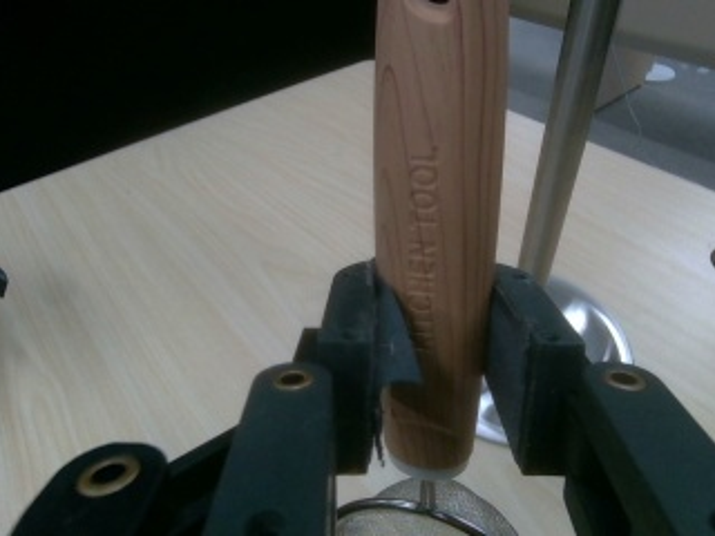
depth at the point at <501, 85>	79 millimetres.
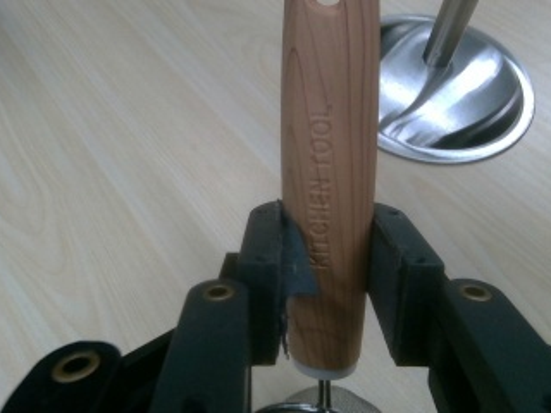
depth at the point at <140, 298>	196 millimetres.
